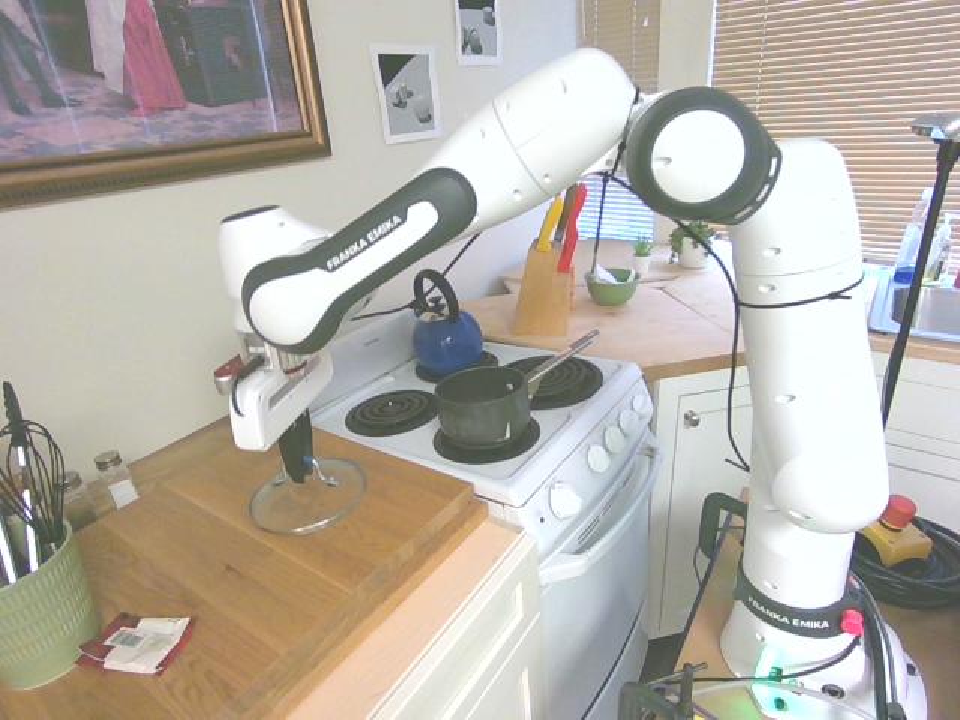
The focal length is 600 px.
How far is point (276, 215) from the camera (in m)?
0.669
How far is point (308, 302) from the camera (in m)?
0.574
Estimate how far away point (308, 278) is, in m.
0.570
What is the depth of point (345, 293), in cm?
57.4
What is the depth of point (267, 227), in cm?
65.8
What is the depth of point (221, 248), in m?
0.670
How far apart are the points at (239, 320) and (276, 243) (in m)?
0.104
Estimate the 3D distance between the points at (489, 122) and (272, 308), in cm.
26.9
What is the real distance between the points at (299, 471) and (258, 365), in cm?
17.7
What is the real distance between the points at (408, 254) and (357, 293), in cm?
6.3
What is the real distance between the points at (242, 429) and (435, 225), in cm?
32.9
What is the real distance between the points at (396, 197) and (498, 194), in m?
0.095
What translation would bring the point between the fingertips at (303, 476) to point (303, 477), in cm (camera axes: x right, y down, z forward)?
0.4, 0.0, -1.2
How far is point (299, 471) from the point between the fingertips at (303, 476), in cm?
2.0
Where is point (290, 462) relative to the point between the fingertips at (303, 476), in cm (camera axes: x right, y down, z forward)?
-1.1, -2.2, -2.4
